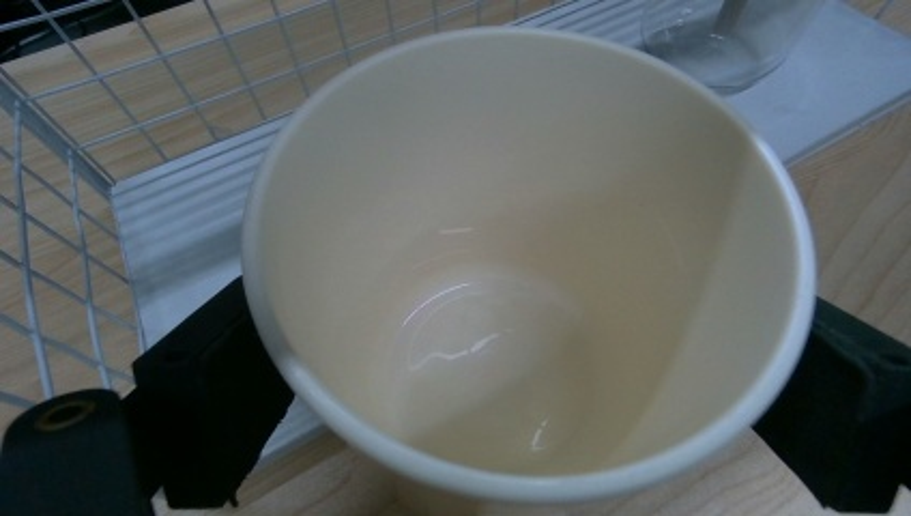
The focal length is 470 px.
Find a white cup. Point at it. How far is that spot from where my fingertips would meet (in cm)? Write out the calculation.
Where the fingertips would meet: pixel (495, 289), depth ≈ 11.4 cm
White cup: pixel (529, 284), depth ≈ 14.1 cm
Ahead = object depth - fingertip depth = 14.1 - 11.4 = 2.7 cm
Right of the fingertips ≈ 1.3 cm
Down from the fingertips ≈ 0.1 cm
Total distance = √(ahead² + right² + down²) = √(2.7² + 1.3² + 0.1²) = 3.0 cm
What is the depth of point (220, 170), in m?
0.22
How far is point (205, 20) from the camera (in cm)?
30.5
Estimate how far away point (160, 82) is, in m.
0.28
